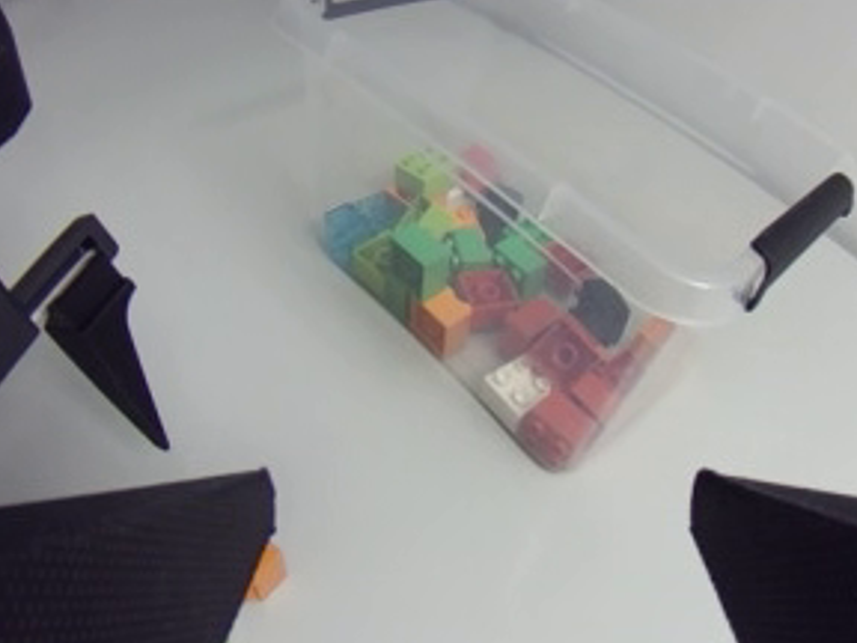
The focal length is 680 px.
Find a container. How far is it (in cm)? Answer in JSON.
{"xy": [572, 200], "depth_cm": 23.5}
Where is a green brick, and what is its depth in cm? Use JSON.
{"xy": [522, 260], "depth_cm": 29.0}
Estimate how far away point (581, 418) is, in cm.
31.9
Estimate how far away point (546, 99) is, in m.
0.442
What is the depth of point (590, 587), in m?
0.322
